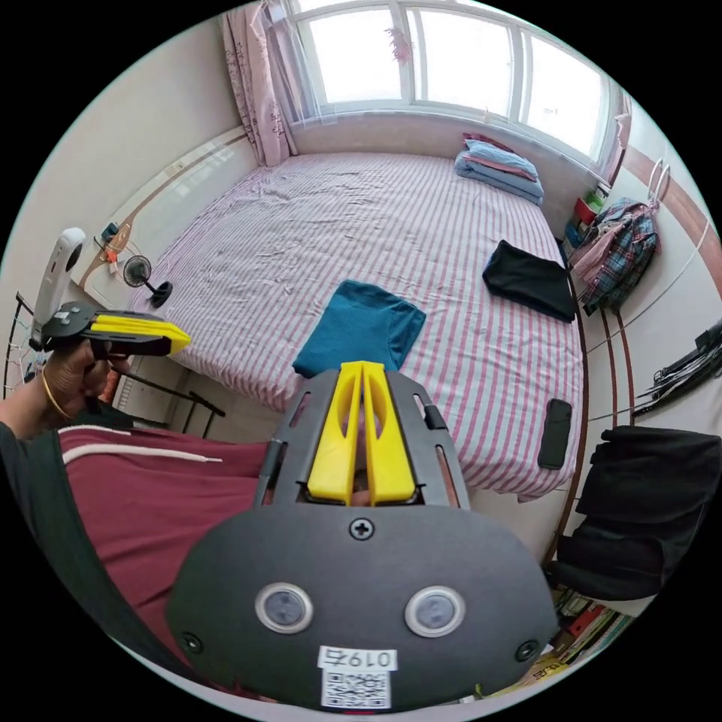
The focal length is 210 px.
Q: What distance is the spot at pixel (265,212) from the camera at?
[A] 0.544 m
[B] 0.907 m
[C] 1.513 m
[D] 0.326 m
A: [B]
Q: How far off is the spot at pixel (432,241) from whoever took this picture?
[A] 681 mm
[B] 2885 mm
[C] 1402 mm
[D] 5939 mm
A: [A]
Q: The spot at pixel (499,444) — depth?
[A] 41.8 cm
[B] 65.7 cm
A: [A]
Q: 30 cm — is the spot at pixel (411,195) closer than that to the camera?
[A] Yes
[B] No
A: [B]
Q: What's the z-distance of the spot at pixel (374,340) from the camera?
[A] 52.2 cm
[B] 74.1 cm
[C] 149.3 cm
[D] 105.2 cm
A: [A]
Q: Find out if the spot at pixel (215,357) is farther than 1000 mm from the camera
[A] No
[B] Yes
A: [A]
